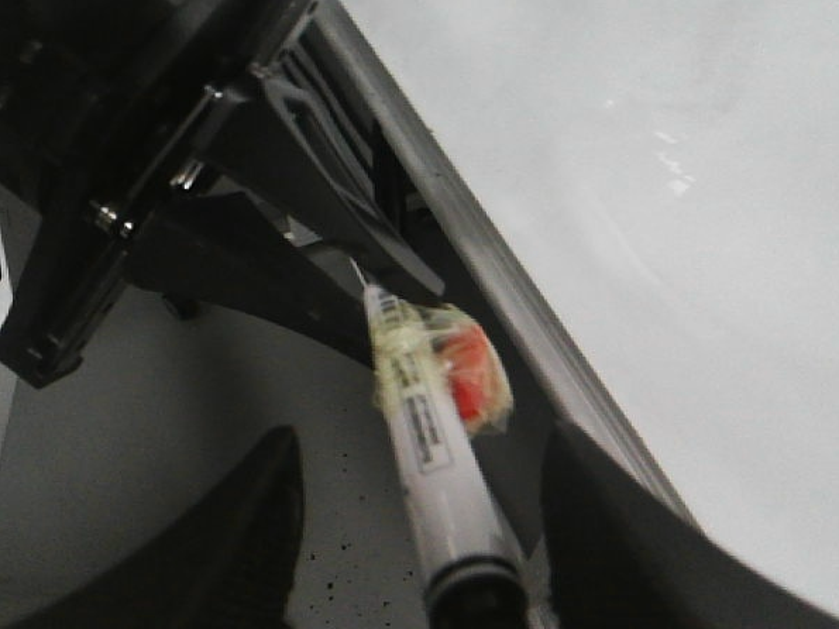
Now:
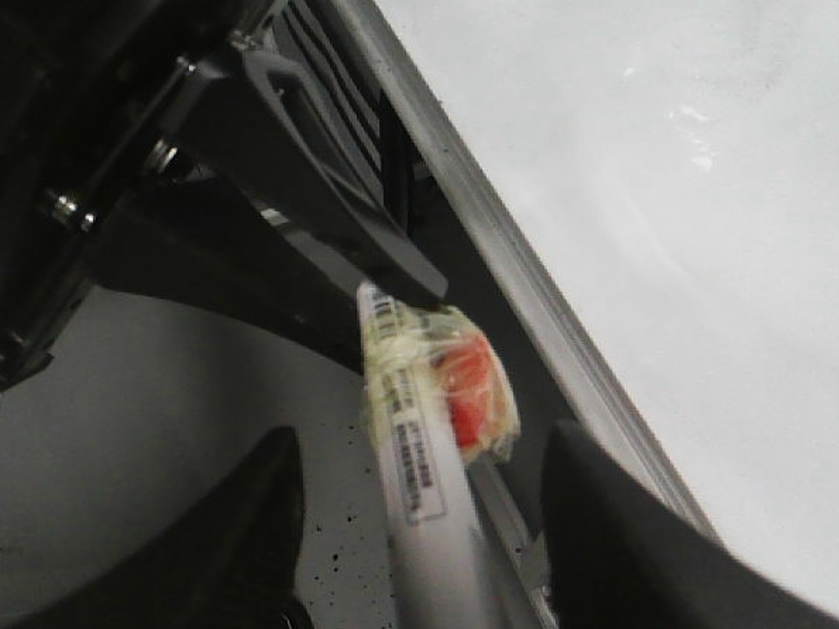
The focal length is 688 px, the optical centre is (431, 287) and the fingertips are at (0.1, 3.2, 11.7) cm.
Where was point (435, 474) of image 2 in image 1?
[442, 435]
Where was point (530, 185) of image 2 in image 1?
[517, 205]
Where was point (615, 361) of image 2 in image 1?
[599, 366]
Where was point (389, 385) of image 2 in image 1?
[398, 367]
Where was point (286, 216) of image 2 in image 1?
[302, 225]
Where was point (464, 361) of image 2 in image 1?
[462, 347]
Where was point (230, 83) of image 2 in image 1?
[252, 106]
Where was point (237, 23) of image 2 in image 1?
[255, 56]
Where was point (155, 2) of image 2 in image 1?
[187, 38]
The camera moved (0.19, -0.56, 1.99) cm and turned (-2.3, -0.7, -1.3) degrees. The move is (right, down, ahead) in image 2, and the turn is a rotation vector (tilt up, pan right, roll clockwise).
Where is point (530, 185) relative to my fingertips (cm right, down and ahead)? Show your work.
In image 1: (517, 205)
Lens distortion: small
Without the rotation = (517, 205) rotated by (2.3, 0.7, 1.3) degrees = (528, 179)
Disparity in y = 179 - 185 = -6 px, too small to triangulate
Estimated depth ≈ 27.8 cm
Right of the camera = (x - centre x) · depth / focal length = (530 - 431) · 27.8 / 688 = 4.0 cm
Down from the camera = (y - centre y) · depth / focal length = (185 - 287) · 27.8 / 688 = -4.1 cm
Offset = (right, down, depth) - fingertips = (4.0, -4.1, 27.8) - (0.1, 3.2, 11.7) = (3.9, -7.3, 16.1) cm
Would the fingertips close on that exact spot? no
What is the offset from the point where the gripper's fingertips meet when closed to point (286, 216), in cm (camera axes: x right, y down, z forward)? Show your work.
In image 1: (302, 225)
Lens distortion: small
Without the rotation = (302, 225) rotated by (2.3, 0.7, 1.3) degrees = (312, 194)
Disparity in x = 312 - 286 = 26 px
Pixels from centre = 312 - 431 = -119 px
Depth = (focal length · move right - pixels from centre · move ahead) / disparity = (688 · 0.19 - (-119) · 1.99) / 26 = (130.72 - (-236.81)) / 26 = 367.53 / 26 = 14.1 cm
Right of the camera = (x - centre x) · depth / focal length = (286 - 431) · 14.1 / 688 = -3.0 cm
Down from the camera = (y - centre y) · depth / focal length = (216 - 287) · 14.1 / 688 = -1.5 cm
Offset = (right, down, depth) - fingertips = (-3.0, -1.5, 14.1) - (0.1, 3.2, 11.7) = (-3.1, -4.7, 2.4) cm
Would the fingertips close on that exact spot? no
